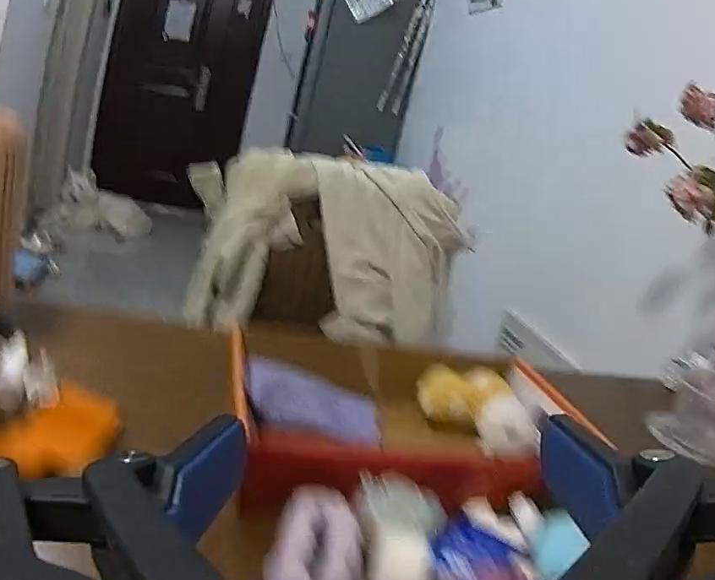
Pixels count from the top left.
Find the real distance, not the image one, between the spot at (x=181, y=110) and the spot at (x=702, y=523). Around 4874 mm, point to point.
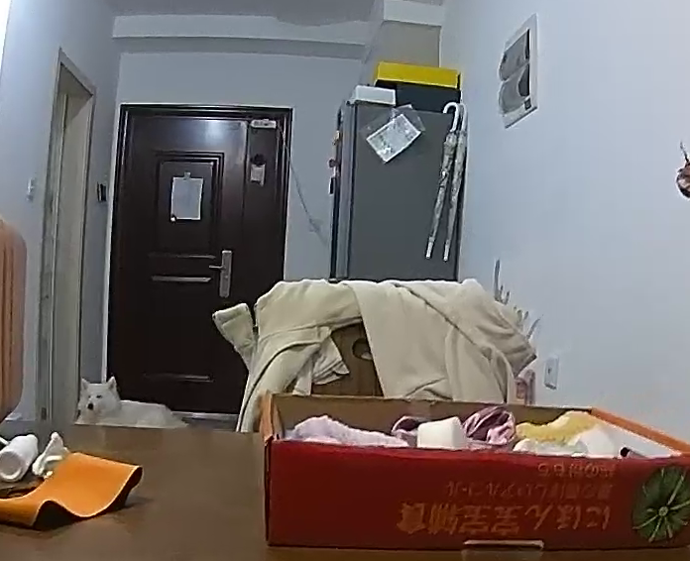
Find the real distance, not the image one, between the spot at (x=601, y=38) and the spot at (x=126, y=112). Around 3753 mm, point to point.
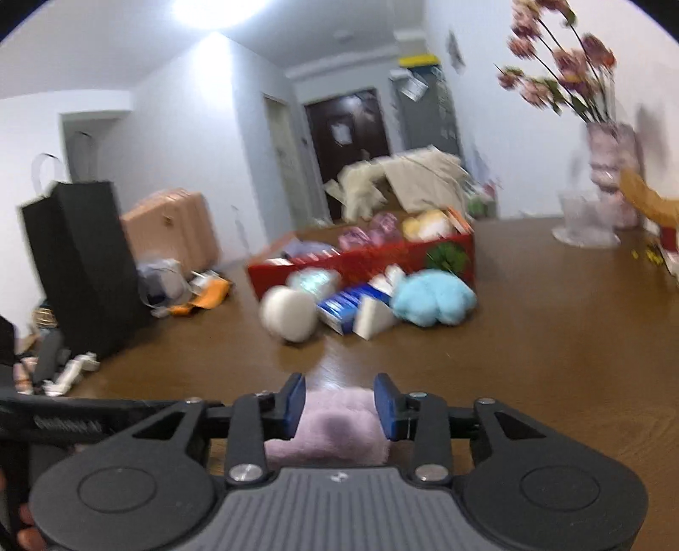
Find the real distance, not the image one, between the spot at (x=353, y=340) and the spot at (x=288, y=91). Around 4747 mm, point to point.
